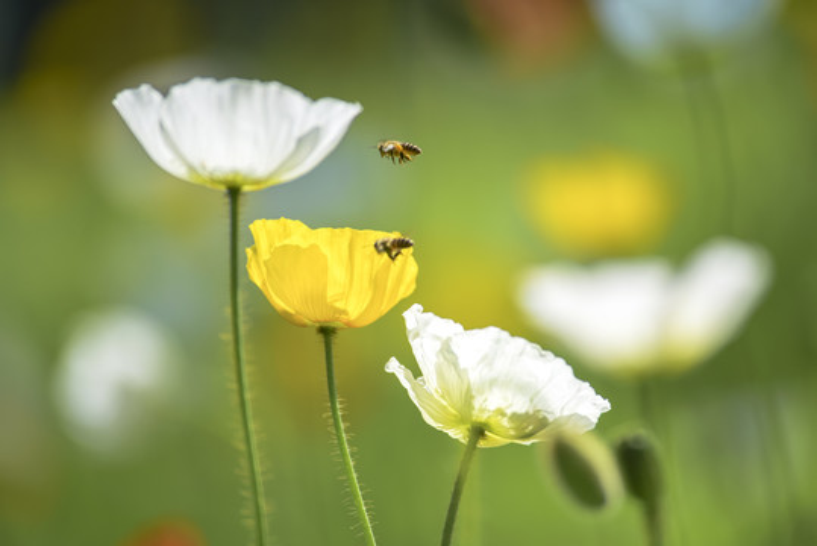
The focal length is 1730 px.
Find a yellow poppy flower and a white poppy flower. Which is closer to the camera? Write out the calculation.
Yellow poppy flower: pixel (328, 273), depth ~ 47.7 cm
White poppy flower: pixel (235, 129), depth ~ 52.5 cm
Depths: 47.7 < 52.5
Closer: yellow poppy flower
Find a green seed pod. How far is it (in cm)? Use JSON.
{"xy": [585, 469], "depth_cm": 51.7}
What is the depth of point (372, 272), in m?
0.479
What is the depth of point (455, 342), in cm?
46.6
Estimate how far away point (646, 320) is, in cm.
77.0
